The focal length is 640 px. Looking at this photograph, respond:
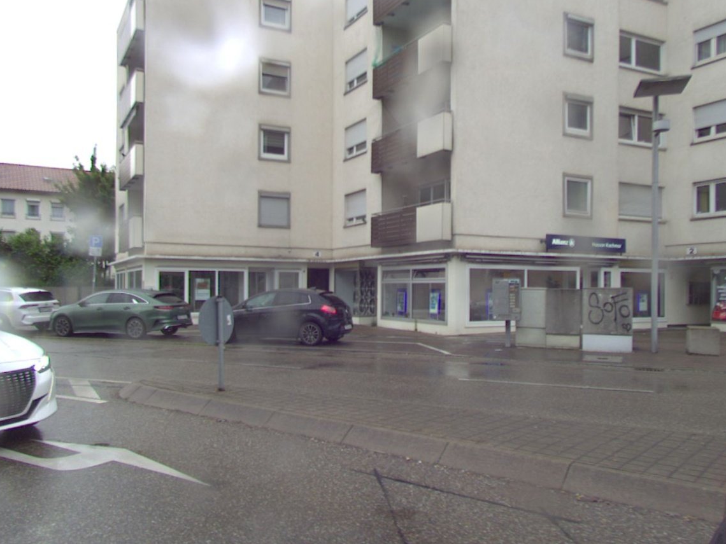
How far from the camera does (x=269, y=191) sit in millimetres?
26766

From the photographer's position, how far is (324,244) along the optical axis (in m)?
27.9

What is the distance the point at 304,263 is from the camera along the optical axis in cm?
2707

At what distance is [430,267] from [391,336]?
259 centimetres

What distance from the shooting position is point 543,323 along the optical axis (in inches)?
624

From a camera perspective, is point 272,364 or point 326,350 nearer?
point 272,364

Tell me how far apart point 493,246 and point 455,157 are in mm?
3081

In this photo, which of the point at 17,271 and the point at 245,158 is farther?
the point at 17,271

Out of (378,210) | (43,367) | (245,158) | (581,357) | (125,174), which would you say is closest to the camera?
(43,367)

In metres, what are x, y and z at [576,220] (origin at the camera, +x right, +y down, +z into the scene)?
(7.51, -1.75, 22.55)

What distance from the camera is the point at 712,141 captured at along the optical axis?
76.3 ft

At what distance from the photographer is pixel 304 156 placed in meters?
27.6

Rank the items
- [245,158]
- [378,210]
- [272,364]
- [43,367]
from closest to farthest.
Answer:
[43,367] < [272,364] < [378,210] < [245,158]

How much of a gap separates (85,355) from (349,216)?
14634 mm

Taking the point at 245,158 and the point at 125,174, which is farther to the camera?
the point at 125,174

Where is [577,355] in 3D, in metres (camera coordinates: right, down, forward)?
(5.16, 1.96, 15.36)

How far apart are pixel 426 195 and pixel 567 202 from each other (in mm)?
5453

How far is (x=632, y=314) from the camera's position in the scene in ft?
49.3

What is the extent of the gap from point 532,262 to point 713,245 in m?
7.12

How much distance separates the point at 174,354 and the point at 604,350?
33.9 ft

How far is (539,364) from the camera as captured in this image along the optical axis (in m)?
15.9

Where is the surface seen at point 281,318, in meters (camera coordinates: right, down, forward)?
(-2.15, 1.19, 16.68)

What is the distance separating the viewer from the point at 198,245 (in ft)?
82.9
